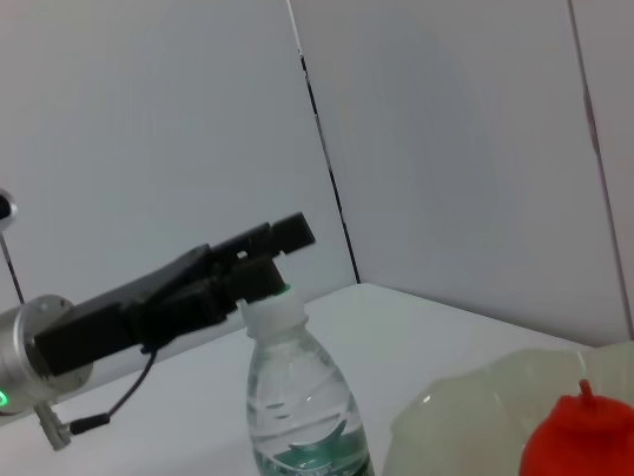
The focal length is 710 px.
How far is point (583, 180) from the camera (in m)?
0.575
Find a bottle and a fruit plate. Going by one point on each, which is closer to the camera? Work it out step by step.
Bottle: at (302, 414), depth ≈ 35.8 cm
Fruit plate: at (467, 428), depth ≈ 46.4 cm
Compare the depths: 35.8 < 46.4
Answer: bottle
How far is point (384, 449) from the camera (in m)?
0.532
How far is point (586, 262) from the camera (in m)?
0.598
